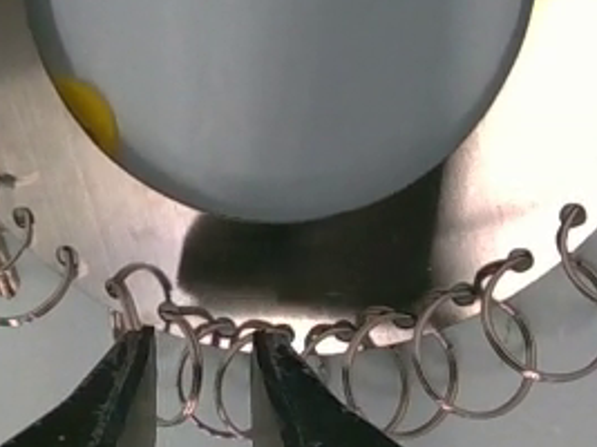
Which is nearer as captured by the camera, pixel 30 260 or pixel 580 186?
pixel 580 186

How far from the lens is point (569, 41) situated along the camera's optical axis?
0.145 metres

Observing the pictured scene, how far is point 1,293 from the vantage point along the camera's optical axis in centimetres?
18.1

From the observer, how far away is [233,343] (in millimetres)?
168

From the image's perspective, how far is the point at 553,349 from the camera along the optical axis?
164 millimetres

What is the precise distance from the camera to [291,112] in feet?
0.525

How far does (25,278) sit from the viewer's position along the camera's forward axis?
0.590ft

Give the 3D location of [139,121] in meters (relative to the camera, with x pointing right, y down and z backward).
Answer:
(-0.030, -0.019, -0.165)

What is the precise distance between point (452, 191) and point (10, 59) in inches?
3.33

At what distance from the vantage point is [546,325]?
6.40 inches

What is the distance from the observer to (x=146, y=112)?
16.5 centimetres

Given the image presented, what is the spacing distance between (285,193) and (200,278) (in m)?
0.023

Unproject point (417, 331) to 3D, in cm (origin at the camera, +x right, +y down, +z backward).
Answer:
(2.1, 2.0, -16.3)

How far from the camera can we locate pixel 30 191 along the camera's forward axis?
0.168 m

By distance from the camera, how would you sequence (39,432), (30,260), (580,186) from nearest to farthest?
1. (39,432)
2. (580,186)
3. (30,260)

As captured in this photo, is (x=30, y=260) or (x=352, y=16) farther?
(x=30, y=260)

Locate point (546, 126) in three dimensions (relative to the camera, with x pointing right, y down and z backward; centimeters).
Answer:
(4.1, -1.6, -15.0)

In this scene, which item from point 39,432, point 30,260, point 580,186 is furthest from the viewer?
point 30,260

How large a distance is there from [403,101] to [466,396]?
0.188 feet

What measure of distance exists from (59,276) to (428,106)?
0.268 ft

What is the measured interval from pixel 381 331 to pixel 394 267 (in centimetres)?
1.3
